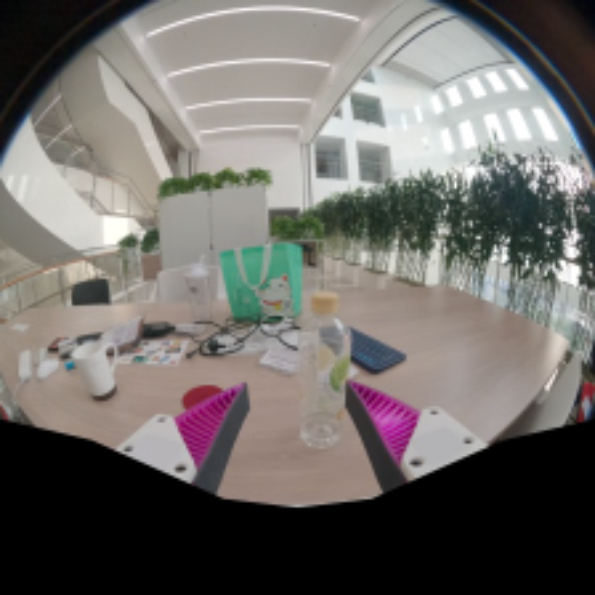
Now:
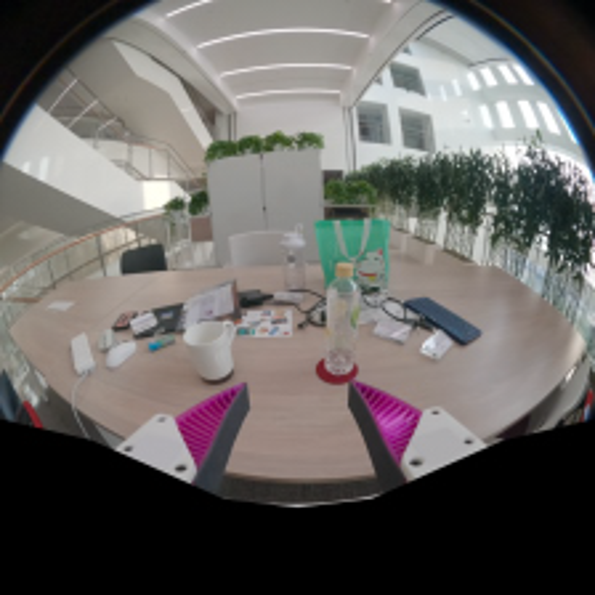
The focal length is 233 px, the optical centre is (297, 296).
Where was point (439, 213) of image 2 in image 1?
[391, 242]
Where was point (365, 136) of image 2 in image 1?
[322, 173]
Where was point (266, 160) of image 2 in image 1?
[215, 197]
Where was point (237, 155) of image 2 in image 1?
[188, 192]
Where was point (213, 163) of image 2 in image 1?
[165, 200]
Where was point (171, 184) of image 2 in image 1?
[130, 221]
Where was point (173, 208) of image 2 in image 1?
[127, 245]
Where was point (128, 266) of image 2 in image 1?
[77, 299]
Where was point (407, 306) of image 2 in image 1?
hidden
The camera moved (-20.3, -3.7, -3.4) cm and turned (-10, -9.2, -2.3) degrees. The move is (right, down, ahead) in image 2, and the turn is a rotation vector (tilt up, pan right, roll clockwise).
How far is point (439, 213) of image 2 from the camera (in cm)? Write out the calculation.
Same point in image 1: (391, 242)
Lens distortion: too large to triangulate
Estimated depth ≈ 296.0 cm
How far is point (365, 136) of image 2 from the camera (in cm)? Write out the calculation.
Same point in image 1: (322, 173)
Lens distortion: too large to triangulate
Estimated depth ≈ 578.4 cm
